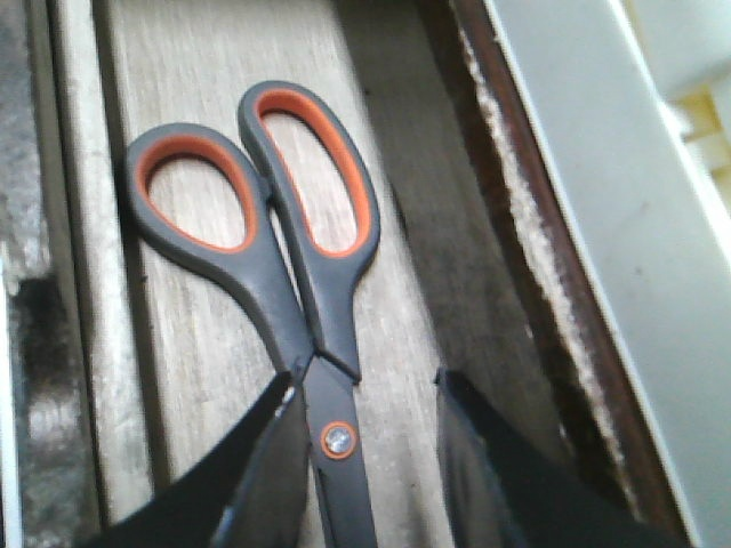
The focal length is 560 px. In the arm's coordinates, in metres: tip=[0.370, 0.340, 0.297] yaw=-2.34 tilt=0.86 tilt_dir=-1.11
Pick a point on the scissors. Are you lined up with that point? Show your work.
Scissors: pixel (308, 339)
Where the gripper would land if it went straight down: (314, 442)
Gap right in the picture ≈ -0.002 m
Gap up in the picture ≈ 0.028 m
Picture right, in the arm's axes = (cos(yaw), sin(yaw)) = (cos(-2.34), sin(-2.34)) = (-0.696, -0.718)
Picture up, in the arm's axes = (-sin(yaw), cos(yaw)) = (0.718, -0.696)
Move = gap right * picture right + gap up * picture up = -0.002 * (-0.696, -0.718) + 0.028 * (0.718, -0.696) = (0.021, -0.018) m
Goal = tip + move = (0.370, 0.340) + (0.021, -0.018) = (0.391, 0.322) m
Distance to move = sqrt(0.021^2 + (-0.018)^2) = 0.028 m
Lined up (within 0.02 m)? 0.028 >= 0.02, so no
